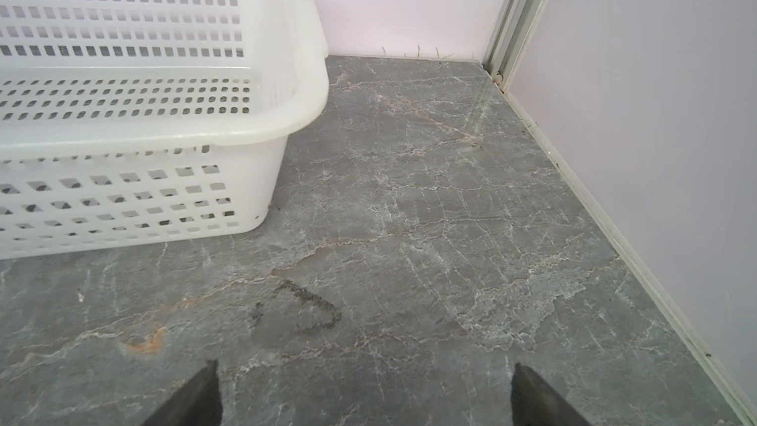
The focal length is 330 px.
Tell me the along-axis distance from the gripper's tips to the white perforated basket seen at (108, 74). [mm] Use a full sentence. The white perforated basket seen at (108, 74) lies ahead of the gripper tips, along the gripper axis, by 259 millimetres.
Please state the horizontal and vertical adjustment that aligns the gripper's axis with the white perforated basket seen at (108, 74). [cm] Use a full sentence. To center the white perforated basket seen at (108, 74) on the tool axis, the gripper moves 23.2 centimetres to the left and 4.3 centimetres up.
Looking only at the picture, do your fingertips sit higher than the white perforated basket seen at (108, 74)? No.
